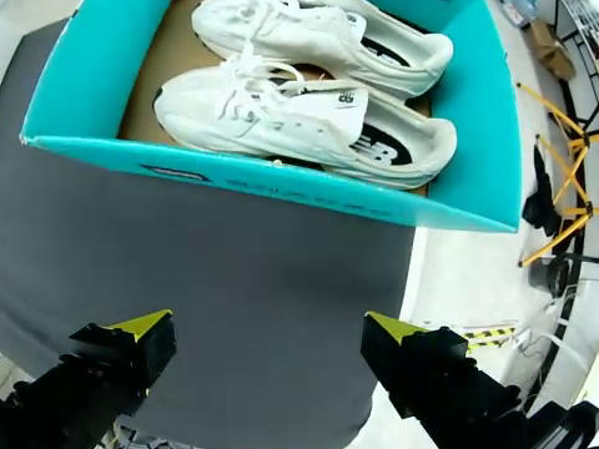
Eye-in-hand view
Measured from the camera, the closer of pixel (154, 363) and pixel (281, 313) is pixel (154, 363).
For pixel (290, 110) versus pixel (348, 433), closer to the camera is pixel (290, 110).
The real-world distance between pixel (276, 304) and pixel (247, 314) is approximately 1.4 inches.
The straight-line distance between pixel (307, 265) and pixel (348, 433) is 11.5 inches.
